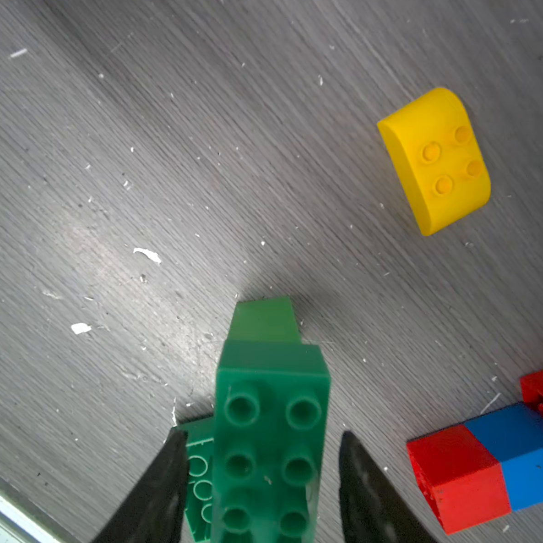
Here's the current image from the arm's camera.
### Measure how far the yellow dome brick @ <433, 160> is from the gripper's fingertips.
The distance from the fingertips to the yellow dome brick @ <433, 160> is 13.3 cm.

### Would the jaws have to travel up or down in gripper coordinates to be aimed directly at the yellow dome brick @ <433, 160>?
For pointing at the yellow dome brick @ <433, 160>, the required vertical shift in the tool frame is up.

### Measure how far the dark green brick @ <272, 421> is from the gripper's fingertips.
The distance from the fingertips to the dark green brick @ <272, 421> is 2.1 cm.

